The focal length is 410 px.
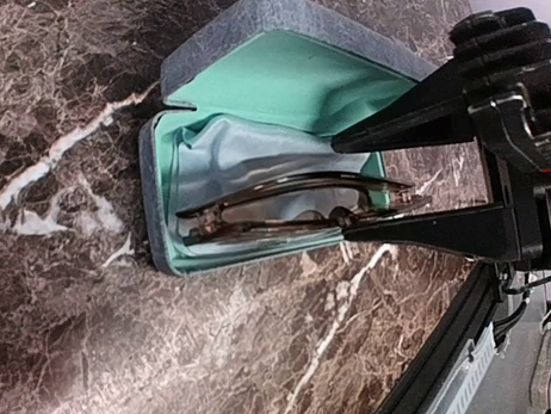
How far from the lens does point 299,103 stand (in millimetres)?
192

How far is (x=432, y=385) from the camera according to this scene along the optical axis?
0.32 metres

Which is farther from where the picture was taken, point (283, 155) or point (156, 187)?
point (283, 155)

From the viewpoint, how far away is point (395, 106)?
0.557ft

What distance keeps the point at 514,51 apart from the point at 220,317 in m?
0.16

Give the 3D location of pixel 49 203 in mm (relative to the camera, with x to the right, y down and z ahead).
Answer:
(-85, -2, 138)

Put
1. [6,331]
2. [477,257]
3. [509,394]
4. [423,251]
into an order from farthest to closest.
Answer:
[509,394], [423,251], [477,257], [6,331]

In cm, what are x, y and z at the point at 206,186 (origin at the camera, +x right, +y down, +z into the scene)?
(-3.0, -0.9, 17.7)

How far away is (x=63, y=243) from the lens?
140 mm

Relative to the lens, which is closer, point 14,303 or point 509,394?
point 14,303

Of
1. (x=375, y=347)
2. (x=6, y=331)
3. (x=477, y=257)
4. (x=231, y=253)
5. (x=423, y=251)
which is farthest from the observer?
(x=423, y=251)

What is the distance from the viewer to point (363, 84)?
0.579 ft

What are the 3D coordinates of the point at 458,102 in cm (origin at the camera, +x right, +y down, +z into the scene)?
(7.4, -4.4, 15.3)

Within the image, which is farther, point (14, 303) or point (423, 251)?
point (423, 251)

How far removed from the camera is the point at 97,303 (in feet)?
0.48

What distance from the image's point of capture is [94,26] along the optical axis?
154mm

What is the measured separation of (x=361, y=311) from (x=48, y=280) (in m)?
0.19

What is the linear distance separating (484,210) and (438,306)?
219 millimetres

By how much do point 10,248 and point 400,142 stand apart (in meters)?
0.17

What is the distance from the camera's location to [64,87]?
0.14 metres

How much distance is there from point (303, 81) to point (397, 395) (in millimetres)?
239

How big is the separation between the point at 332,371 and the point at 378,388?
0.06 m

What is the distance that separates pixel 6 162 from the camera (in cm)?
12.7
